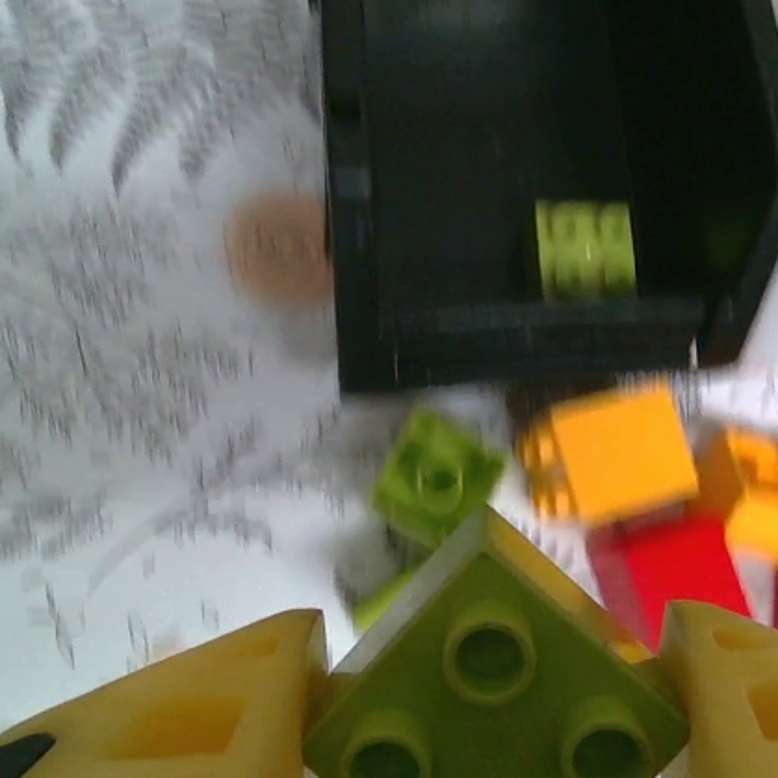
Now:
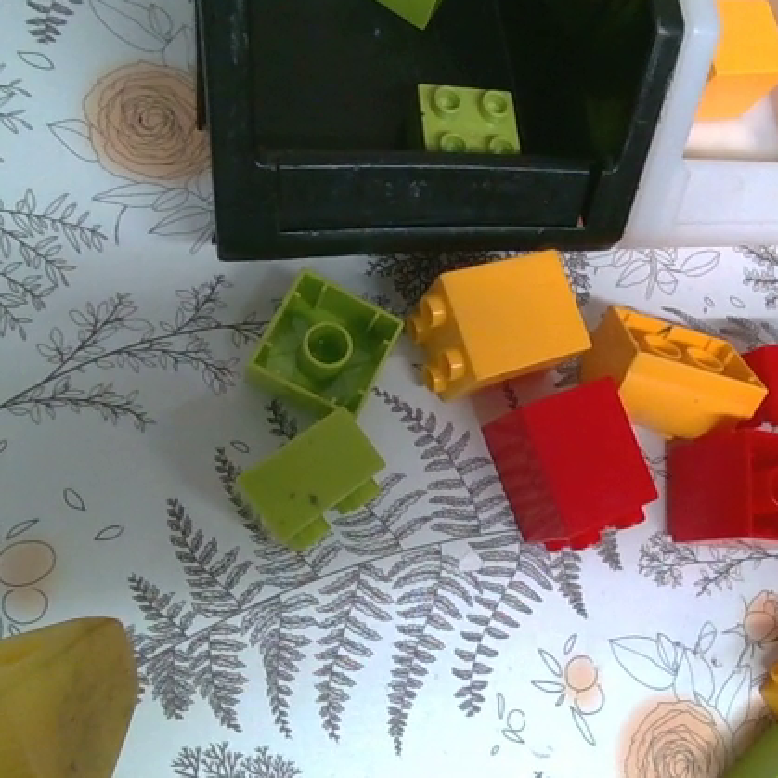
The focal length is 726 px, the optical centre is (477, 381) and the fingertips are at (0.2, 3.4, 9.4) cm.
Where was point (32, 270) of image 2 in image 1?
[178, 401]
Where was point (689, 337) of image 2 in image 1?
out of view
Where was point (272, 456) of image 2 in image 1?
[386, 585]
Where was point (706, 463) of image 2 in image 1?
out of view
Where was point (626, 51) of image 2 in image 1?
[749, 185]
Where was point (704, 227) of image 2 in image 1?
out of view
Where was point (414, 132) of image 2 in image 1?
[530, 253]
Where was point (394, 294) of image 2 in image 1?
[505, 413]
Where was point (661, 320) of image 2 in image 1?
[776, 441]
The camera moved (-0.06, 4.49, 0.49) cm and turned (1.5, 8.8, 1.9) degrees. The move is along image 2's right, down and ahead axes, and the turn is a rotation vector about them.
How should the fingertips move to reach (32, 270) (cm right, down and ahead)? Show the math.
Same point in image 1: (178, 401)
Lens distortion: small
Corrected for the turn = (178, 401) rotated by (-1.5, -8.8, -1.9) degrees = (38, 435)
Disparity in y = 435 - 270 = 165 px
Pixels from centre = 435 - 381 = 54 px
Depth = (focal length · move down - pixels from centre · move ahead) / disparity = (726 · 4.49 - 54 · 0.49) / 165 = (3259.74 - 26.46) / 165 = 3233.28 / 165 = 19.6 cm
Right of the camera ≈ -12.2 cm
Down from the camera ≈ -3.1 cm
From the fingertips = (right, down, depth) - fingertips = (-12.2, -3.1, 19.6) - (0.2, 3.4, 9.4) = (-12.4, -6.5, 10.2) cm
Is that point where the fingertips would close? no
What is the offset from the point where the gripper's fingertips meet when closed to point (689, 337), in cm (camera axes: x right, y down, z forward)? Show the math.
Same point in image 1: out of view, so can't triangulate
Depth ≈ 24.5 cm
Right of the camera = (x - centre x) · depth / focal length = (689 - 477) · 24.5 / 726 = 7.2 cm
Down from the camera = (y - centre y) · depth / focal length = (337 - 381) · 24.5 / 726 = -1.5 cm
From the fingertips = (right, down, depth) - fingertips = (7.2, -1.5, 24.5) - (0.2, 3.4, 9.4) = (7.0, -4.9, 15.1) cm
Is that point where the fingertips would close? no
